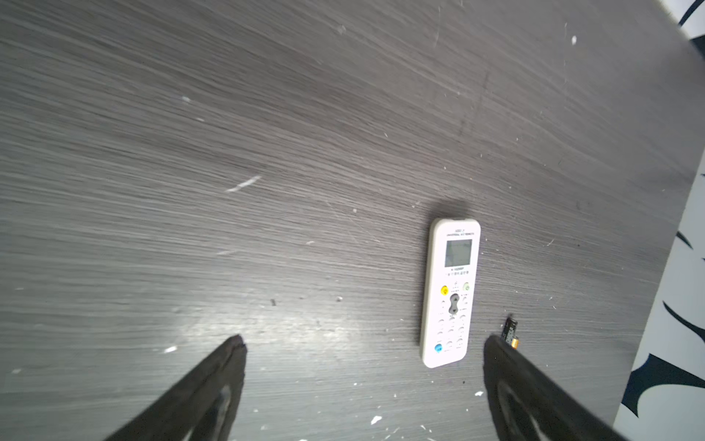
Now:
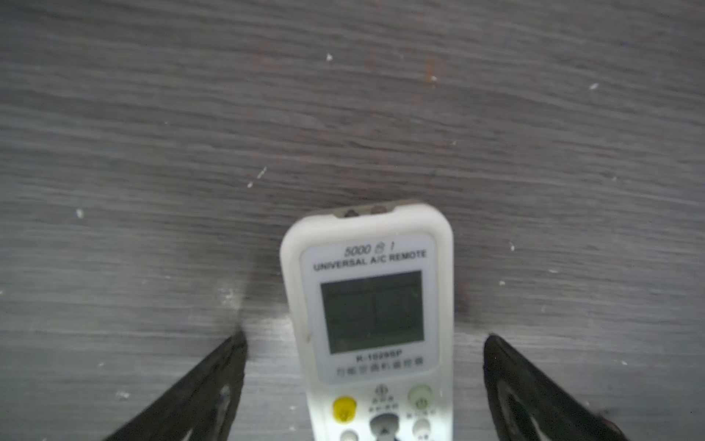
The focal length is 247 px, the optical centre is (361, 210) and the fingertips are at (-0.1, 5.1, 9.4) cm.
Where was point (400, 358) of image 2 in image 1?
[462, 270]
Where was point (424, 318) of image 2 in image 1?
[470, 256]
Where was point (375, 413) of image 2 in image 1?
[452, 293]
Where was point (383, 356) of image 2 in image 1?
[458, 269]
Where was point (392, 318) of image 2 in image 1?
[462, 255]
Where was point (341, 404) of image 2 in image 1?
[443, 288]
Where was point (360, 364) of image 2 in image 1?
[451, 272]
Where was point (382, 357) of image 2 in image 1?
[457, 269]
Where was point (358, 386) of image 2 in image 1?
[450, 280]
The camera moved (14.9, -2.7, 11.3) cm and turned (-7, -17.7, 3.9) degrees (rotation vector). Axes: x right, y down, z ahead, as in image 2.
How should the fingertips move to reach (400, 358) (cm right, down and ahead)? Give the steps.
Match in image 1: (462, 270)
Lens distortion: small
Without the rotation = (462, 270) rotated by (7, 17.7, -3.9) degrees = (568, 236)
Shift in x = 568 - 400 = 168 px
Pixels from centre = 568 - 361 = 207 px
Depth = (focal length · move right - pixels from centre · move ahead) / shift = (247 · 14.9 - 207 · 11.3) / 168 = (3680.3 - 2339.1) / 168 = 1341.2 / 168 = 8.0 cm
Right of the camera ≈ 1.3 cm
Down from the camera ≈ 4.5 cm
Offset = (right, down, depth) - fingertips = (1.3, 4.5, 8.0) - (-0.1, 5.1, 9.4) = (1.4, -0.6, -1.4) cm
Between the fingers? maybe
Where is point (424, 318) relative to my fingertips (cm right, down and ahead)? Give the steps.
Match in image 1: (470, 256)
Lens distortion: small
Without the rotation = (470, 256) rotated by (7, 17.7, -3.9) degrees = (579, 220)
Shift in x = 579 - 424 = 155 px
Pixels from centre = 579 - 361 = 218 px
Depth = (focal length · move right - pixels from centre · move ahead) / shift = (247 · 14.9 - 218 · 11.3) / 155 = (3680.3 - 2463.4) / 155 = 1216.9 / 155 = 7.9 cm
Right of the camera ≈ 2.0 cm
Down from the camera ≈ 3.2 cm
Offset = (right, down, depth) - fingertips = (2.0, 3.2, 7.9) - (-0.1, 5.1, 9.4) = (2.1, -1.9, -1.5) cm
Between the fingers? no
